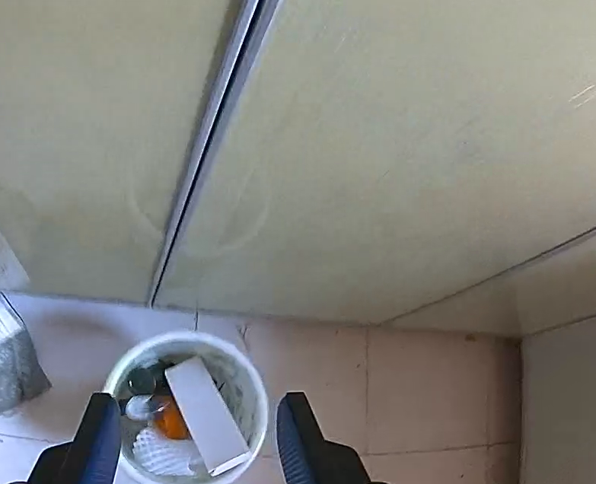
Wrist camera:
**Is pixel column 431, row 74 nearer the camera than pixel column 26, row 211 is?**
Yes

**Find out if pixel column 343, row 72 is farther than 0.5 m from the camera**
No

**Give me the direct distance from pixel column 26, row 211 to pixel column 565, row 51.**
Somewhere around 0.36 m.

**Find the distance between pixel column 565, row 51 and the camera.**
The depth is 0.18 m.

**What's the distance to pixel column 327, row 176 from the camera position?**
The camera is 0.29 m from pixel column 327, row 176.

